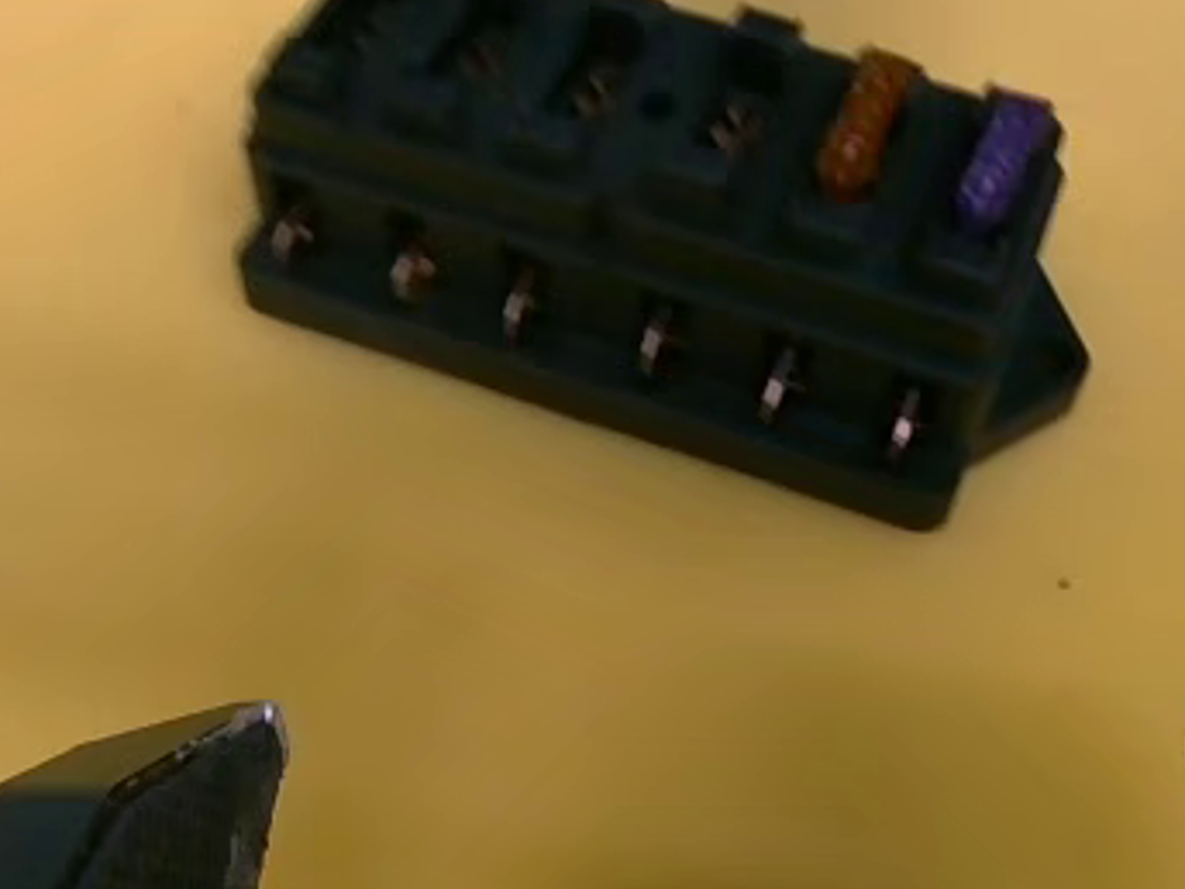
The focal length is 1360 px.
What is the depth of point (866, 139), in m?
0.143
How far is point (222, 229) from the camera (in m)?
0.183
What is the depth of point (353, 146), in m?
0.153
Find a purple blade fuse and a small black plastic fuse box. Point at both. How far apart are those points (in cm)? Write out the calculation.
Purple blade fuse: pixel (1017, 129), depth ≈ 14.4 cm
Small black plastic fuse box: pixel (535, 180), depth ≈ 15.0 cm
Difference in the image plane ≈ 5.2 cm
Depth difference = 15.0 − 14.4 = 0.6 cm
Total distance = √(difference in the image plane² + depth difference²) = √(5.2² + 0.6²) = 5.2 cm
